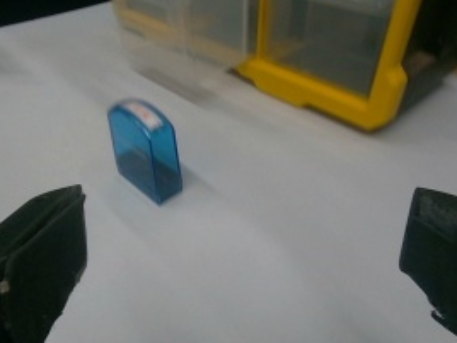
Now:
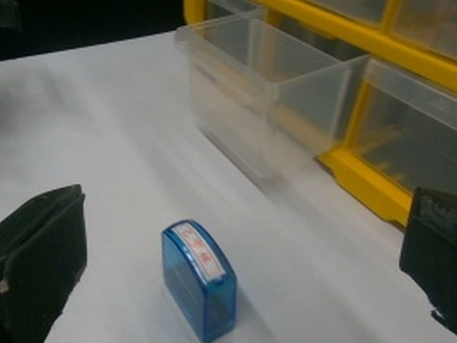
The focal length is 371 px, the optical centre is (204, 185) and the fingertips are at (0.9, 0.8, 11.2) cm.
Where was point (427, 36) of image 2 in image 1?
out of view
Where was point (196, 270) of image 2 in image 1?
[140, 126]
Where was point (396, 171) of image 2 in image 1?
[303, 65]
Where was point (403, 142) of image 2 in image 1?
[307, 50]
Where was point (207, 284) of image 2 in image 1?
[150, 135]
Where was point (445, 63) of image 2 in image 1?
out of view
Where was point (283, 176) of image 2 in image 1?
[212, 91]
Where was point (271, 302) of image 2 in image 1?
[212, 171]
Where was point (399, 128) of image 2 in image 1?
[302, 40]
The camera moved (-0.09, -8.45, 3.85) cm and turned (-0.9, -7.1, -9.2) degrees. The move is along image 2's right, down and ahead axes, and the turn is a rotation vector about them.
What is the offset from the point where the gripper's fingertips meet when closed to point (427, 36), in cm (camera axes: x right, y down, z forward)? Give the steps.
Match in image 1: out of view, so can't triangulate
Depth by eye ≈ 22.0 cm
Right of the camera = (x - centre x) * depth / focal length = (427 - 204) * 22.0 / 371 = 13.2 cm
Down from the camera = (y - centre y) * depth / focal length = (36 - 185) * 22.0 / 371 = -8.8 cm
Offset = (right, down, depth) - fingertips = (13.2, -8.8, 22.0) - (0.9, 0.8, 11.2) = (12.3, -9.6, 10.8) cm
Between the fingers? no
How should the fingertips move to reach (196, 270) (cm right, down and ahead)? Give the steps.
Match in image 1: (140, 126)
Lens distortion: small
Without the rotation = (140, 126) rotated by (0.9, 7.1, 9.2) degrees = (197, 115)
Disparity in y = 115 - 270 = -155 px
Pixels from centre = 115 - 185 = -70 px
Depth = (focal length * move down - pixels from centre * move ahead) / disparity = (371 * (-8.45) - (-70) * 3.85) / (-155) = (-3134.95 - (-269.5)) / (-155) = -2865.45 / (-155) = 18.5 cm
Right of the camera = (x - centre x) * depth / focal length = (196 - 204) * 18.5 / 371 = -0.4 cm
Down from the camera = (y - centre y) * depth / focal length = (270 - 185) * 18.5 / 371 = 4.2 cm
Offset = (right, down, depth) - fingertips = (-0.4, 4.2, 18.5) - (0.9, 0.8, 11.2) = (-1.3, 3.4, 7.3) cm
Between the fingers? no
